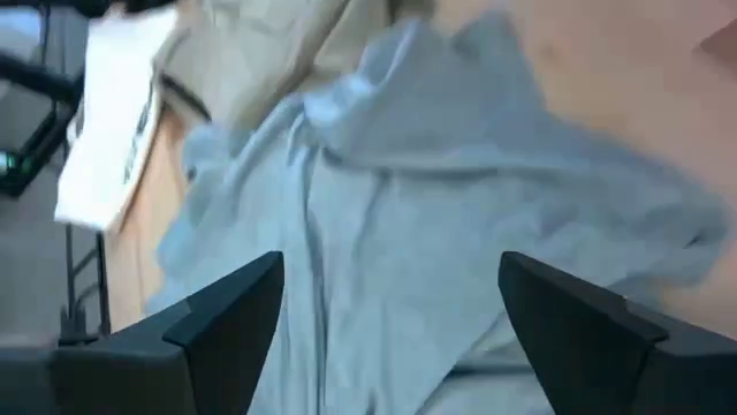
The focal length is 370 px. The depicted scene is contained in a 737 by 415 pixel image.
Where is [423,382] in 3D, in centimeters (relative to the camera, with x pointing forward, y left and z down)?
(23.5, -3.5, 10.9)

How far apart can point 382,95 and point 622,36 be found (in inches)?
5.91

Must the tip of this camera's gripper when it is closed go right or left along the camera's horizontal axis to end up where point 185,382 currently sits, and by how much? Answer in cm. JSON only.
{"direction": "left", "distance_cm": 3.8}

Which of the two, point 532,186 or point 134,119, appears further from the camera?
point 134,119

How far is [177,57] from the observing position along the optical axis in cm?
42.2

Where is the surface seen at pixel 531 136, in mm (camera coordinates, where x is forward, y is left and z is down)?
(235, -103, -45)

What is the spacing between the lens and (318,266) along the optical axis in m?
0.284

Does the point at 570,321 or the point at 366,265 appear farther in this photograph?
the point at 366,265

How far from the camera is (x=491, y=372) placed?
0.710ft

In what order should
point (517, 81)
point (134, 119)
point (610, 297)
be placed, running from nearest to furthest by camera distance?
point (610, 297) → point (517, 81) → point (134, 119)

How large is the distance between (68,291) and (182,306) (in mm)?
2936

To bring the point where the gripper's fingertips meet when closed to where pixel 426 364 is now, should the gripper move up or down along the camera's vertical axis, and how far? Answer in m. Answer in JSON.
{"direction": "down", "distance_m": 0.081}

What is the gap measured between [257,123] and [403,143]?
14.0cm

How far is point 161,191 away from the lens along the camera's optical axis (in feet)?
1.482

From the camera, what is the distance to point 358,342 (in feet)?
0.843

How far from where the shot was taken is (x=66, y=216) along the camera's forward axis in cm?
52.6

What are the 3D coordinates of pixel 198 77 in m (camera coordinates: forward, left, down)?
(0.407, 0.183, -0.142)

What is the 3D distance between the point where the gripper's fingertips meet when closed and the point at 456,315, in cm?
14.2

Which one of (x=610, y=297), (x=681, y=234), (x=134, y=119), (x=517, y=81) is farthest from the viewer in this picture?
(x=134, y=119)

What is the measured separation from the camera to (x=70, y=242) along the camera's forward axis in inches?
96.66

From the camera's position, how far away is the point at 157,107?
484 millimetres

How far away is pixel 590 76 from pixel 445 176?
0.105m

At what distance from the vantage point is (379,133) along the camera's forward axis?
0.277m

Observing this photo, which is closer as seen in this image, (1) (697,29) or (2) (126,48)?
(1) (697,29)

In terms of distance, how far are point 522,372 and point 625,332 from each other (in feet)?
0.544

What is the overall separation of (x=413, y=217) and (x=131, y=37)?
51.3cm

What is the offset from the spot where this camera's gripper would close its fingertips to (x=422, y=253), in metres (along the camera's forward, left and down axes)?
(0.147, -0.027, 0.012)
